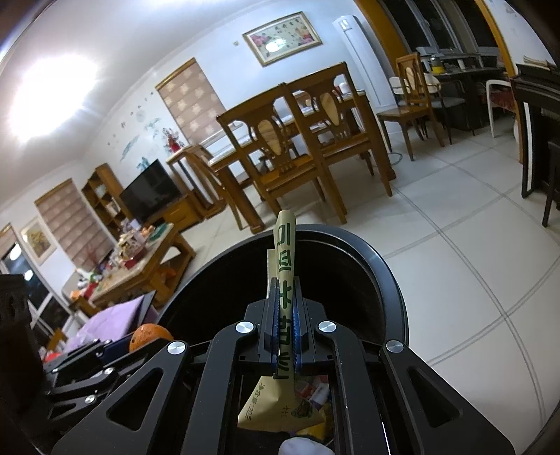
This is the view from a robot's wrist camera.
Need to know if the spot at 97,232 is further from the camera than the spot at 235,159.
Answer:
yes
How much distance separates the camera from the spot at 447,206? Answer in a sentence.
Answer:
It's roughly 3.6 ft from the lens.
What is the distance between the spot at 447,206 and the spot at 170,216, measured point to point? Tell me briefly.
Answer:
~11.6 ft
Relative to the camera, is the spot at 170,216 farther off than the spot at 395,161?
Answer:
yes
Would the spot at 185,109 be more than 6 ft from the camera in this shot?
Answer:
yes
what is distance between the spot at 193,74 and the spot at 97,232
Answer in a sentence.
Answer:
They're about 11.3 ft apart.
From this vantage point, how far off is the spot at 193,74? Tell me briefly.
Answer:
Roughly 8.2 ft.
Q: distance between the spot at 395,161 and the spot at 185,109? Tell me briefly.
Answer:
roughly 10.2 ft
